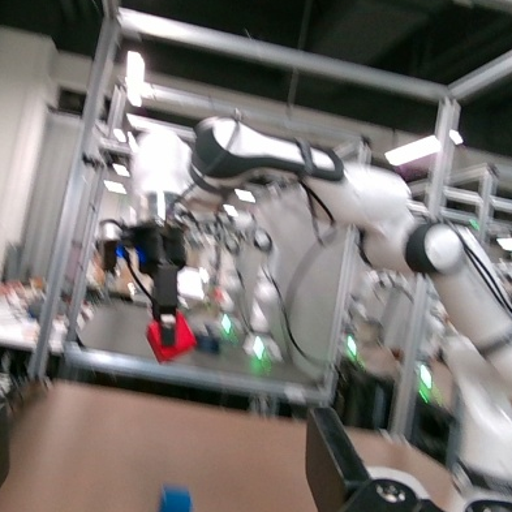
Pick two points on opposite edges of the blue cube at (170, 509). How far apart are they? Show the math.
Real size: about 5.6 cm
Opposite edges: (158, 509), (192, 509)
Size in pixels = 192 - 158 = 34 px
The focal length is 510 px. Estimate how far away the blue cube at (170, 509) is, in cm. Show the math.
Distance = focal length * real size / size in pixels = 510 * 5.6 / 34 = 84.0 cm
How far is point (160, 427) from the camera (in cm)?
131.5
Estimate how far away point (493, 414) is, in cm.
95.7
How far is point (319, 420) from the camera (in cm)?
13.8
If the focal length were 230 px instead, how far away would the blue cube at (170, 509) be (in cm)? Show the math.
Distance = focal length * real size / size in pixels = 230 * 5.6 / 34 = 37.9 cm
